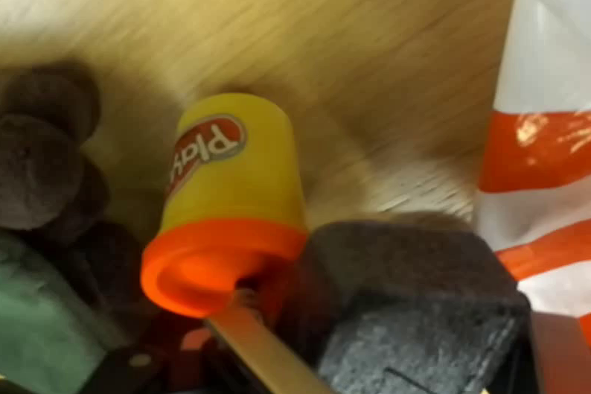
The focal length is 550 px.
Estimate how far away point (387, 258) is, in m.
0.120
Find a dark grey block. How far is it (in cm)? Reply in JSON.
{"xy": [405, 316], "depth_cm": 11.1}
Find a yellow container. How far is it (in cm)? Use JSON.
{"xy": [233, 232], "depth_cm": 13.9}
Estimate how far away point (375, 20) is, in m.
0.159
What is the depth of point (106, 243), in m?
0.204
